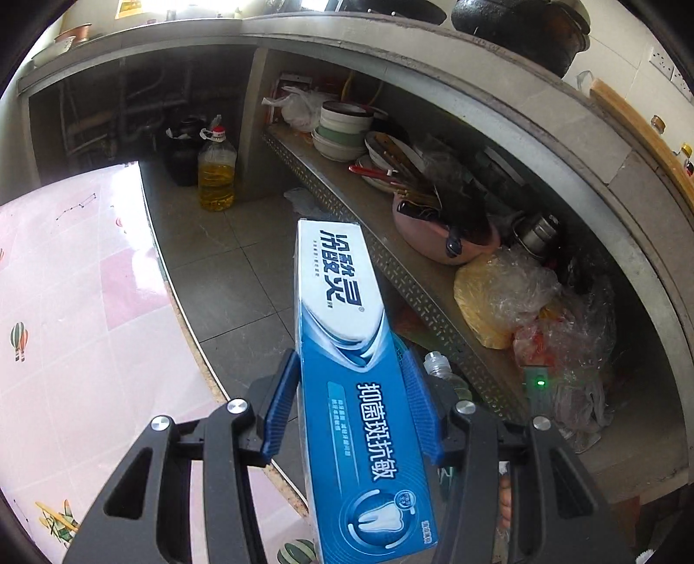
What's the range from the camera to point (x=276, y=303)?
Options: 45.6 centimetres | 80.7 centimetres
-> 80.7 centimetres
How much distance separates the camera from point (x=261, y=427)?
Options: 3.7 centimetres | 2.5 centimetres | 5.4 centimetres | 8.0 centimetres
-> 8.0 centimetres
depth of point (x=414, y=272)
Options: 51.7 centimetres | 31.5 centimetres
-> 51.7 centimetres
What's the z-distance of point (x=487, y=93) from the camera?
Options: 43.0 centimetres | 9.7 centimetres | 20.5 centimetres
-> 20.5 centimetres
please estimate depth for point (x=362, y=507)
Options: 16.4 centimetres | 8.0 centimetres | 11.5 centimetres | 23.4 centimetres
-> 8.0 centimetres
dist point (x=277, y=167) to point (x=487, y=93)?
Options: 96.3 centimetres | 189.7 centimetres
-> 96.3 centimetres
